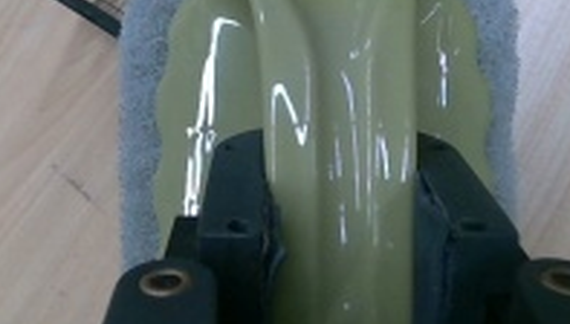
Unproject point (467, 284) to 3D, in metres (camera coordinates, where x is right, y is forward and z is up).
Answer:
(0.022, 0.078, -0.015)

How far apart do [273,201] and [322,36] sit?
0.026m

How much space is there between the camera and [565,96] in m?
0.244

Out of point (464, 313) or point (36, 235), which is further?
point (36, 235)

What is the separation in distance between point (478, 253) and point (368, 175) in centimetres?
1.9

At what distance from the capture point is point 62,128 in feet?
1.020

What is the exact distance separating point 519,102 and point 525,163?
0.080 feet

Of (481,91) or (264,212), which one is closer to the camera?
(264,212)

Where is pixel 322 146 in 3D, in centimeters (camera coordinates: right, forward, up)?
(0.5, 9.0, 0.2)

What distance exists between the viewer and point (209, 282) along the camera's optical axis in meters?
0.072

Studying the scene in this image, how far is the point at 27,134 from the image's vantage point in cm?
31.7

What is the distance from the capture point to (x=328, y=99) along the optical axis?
91 millimetres

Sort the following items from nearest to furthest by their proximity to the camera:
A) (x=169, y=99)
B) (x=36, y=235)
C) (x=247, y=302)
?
(x=247, y=302)
(x=169, y=99)
(x=36, y=235)

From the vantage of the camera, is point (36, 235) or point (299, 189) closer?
point (299, 189)

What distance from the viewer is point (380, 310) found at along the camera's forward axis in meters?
0.088

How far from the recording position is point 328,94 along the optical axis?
0.300 ft

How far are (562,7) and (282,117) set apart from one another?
0.662 ft

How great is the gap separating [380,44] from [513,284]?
0.039m

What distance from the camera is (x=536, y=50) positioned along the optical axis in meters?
0.250

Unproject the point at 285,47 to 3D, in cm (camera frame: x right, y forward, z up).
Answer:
(0.0, 9.1, 1.7)

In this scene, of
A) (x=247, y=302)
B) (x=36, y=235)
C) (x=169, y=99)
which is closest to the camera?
(x=247, y=302)

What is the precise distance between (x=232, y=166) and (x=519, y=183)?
18.1 centimetres

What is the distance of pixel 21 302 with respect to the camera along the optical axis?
0.300m
